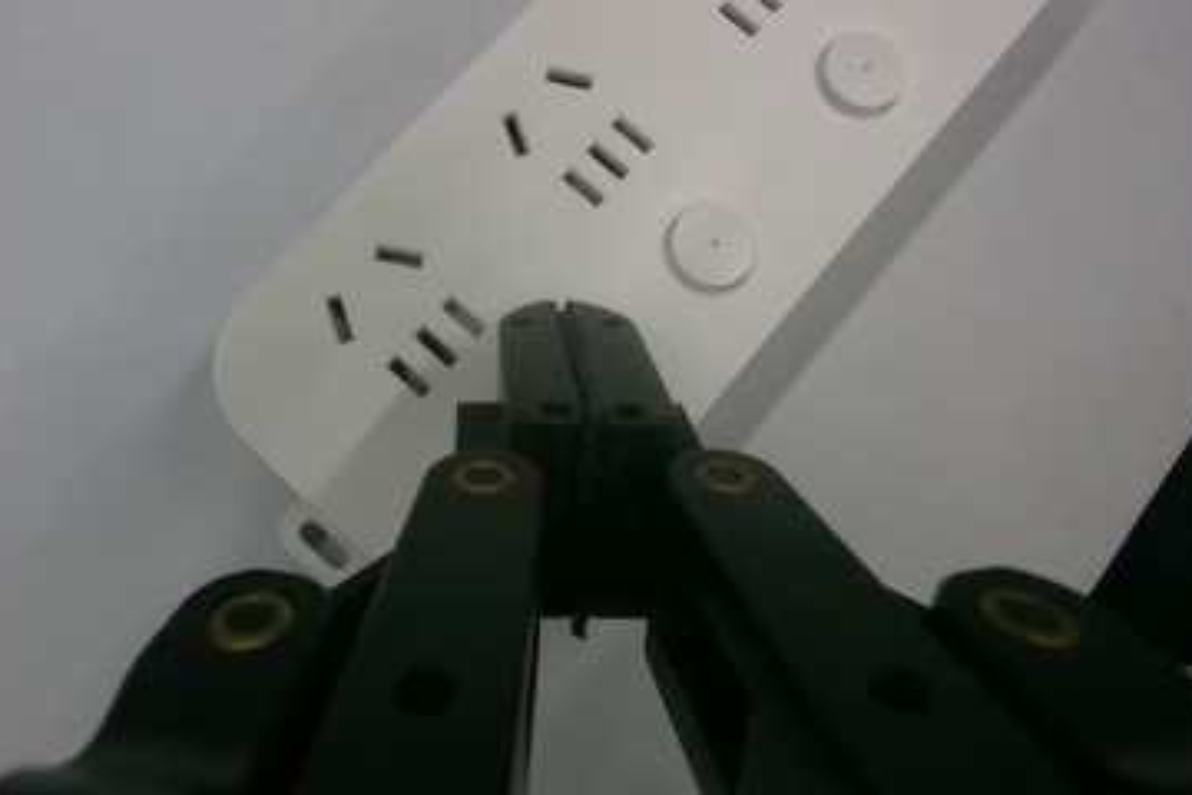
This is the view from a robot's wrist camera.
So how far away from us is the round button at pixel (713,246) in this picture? 5 inches
